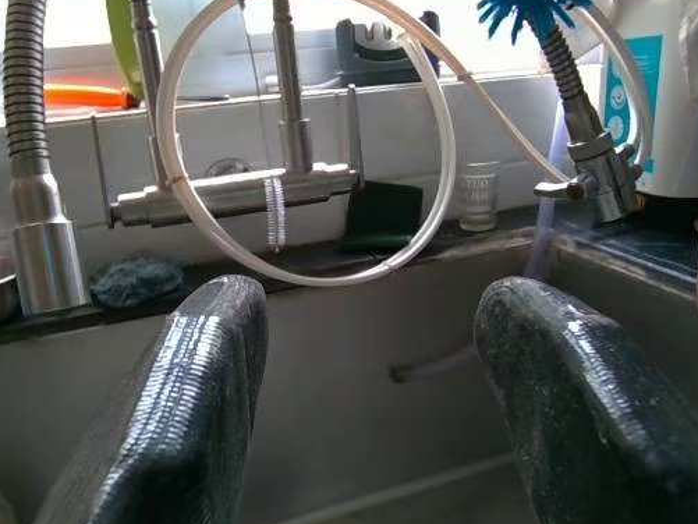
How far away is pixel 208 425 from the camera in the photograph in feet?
0.200

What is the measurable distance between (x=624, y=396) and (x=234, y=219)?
0.381 meters

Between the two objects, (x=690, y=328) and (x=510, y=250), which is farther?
(x=510, y=250)

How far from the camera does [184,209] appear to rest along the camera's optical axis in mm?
396

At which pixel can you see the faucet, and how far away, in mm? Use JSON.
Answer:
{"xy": [283, 181], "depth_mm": 415}

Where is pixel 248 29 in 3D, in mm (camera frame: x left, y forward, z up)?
(76, 414, 176)

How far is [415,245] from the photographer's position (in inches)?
17.55

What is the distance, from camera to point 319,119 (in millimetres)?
433

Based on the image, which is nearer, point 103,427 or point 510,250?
point 103,427

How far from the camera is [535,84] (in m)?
0.482

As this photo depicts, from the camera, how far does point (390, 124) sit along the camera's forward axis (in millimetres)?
470

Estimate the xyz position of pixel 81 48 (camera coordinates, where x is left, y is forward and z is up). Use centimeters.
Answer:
(22.2, 44.9, 17.7)

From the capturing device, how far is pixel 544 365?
0.078m

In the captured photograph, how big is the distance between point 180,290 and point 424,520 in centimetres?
29.0

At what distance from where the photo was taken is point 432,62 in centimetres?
49.4

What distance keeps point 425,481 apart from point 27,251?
1.392ft

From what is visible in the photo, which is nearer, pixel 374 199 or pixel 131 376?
pixel 131 376

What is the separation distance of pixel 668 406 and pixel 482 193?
434 millimetres
